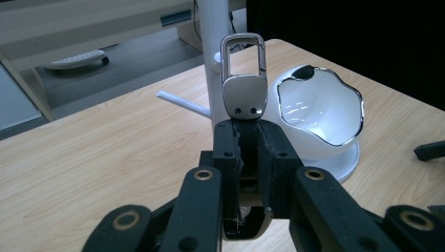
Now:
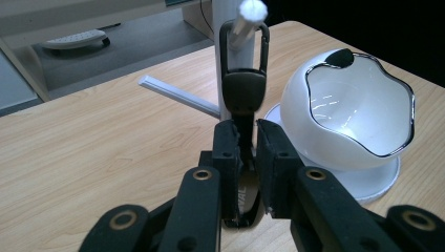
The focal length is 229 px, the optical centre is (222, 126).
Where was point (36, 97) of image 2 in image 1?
[40, 115]
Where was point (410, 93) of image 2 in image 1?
[360, 98]
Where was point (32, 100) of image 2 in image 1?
[36, 118]
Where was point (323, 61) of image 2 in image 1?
[290, 75]
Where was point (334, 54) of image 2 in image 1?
[298, 69]
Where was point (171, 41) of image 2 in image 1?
[167, 58]
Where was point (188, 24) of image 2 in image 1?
[183, 41]
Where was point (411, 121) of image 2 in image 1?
[361, 118]
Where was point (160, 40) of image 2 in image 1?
[156, 57]
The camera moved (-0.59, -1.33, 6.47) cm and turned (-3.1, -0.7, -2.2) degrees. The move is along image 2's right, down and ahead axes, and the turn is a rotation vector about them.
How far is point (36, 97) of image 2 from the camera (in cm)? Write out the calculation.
Match in image 1: (40, 115)
Lens distortion: small
Without the rotation = (40, 115) rotated by (3.1, 0.7, 2.2) degrees = (44, 96)
Disparity in x = 44 − 36 = 8 px, too small to triangulate
Depth by eye ≈ 118.2 cm
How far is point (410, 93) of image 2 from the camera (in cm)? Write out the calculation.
Match in image 1: (360, 98)
Lens distortion: small
Without the rotation = (360, 98) rotated by (3.1, 0.7, 2.2) degrees = (366, 91)
Disparity in x = 366 − 410 = -44 px
Pixels from centre = 366 − 222 = 144 px
Depth = (focal length × move right − pixels from centre × move ahead) / disparity = (229 × (-0.59) − 144 × 6.47) / (-44) = (-135.11 − 931.68) / (-44) = -1066.79 / (-44) = 24.2 cm
